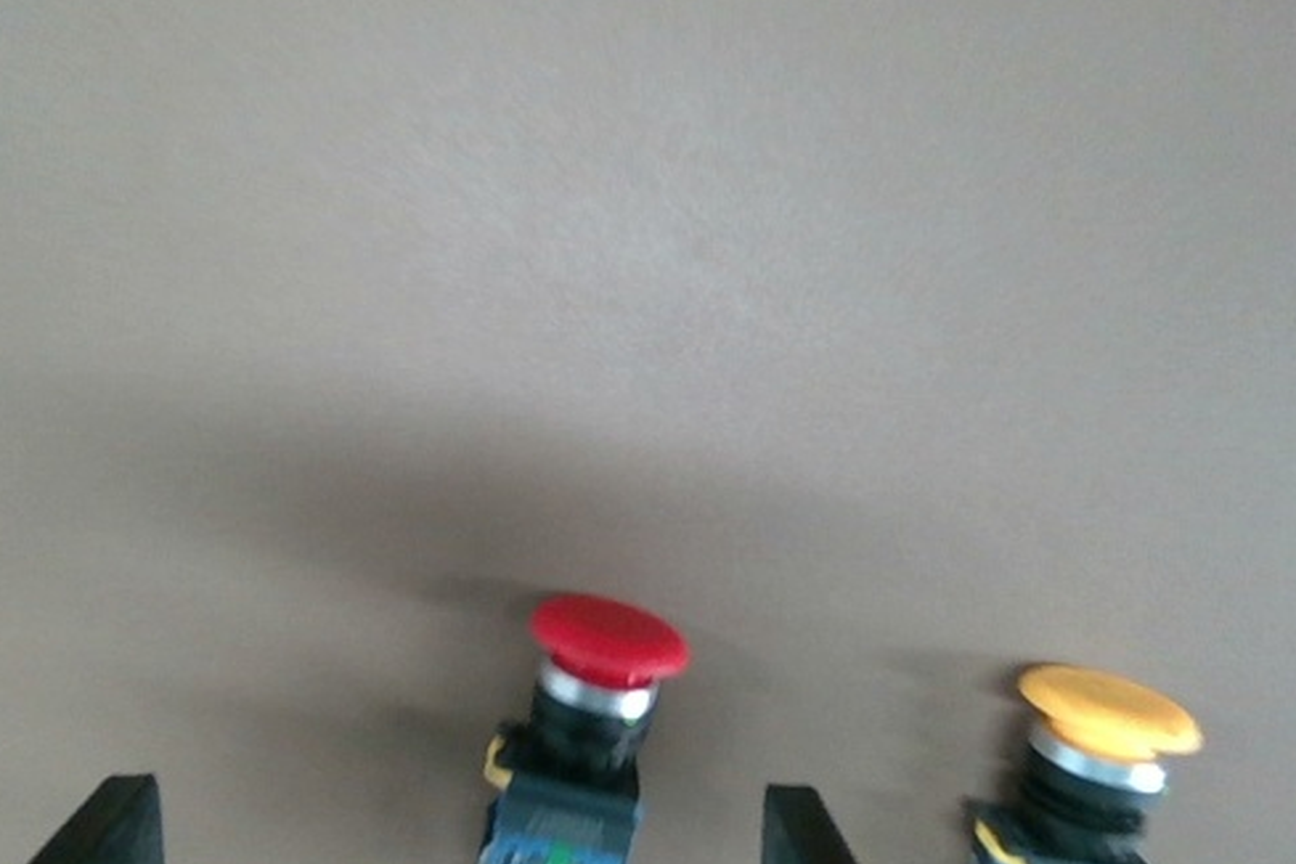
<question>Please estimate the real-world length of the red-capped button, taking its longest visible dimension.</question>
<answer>Best guess, 1.5 inches.</answer>
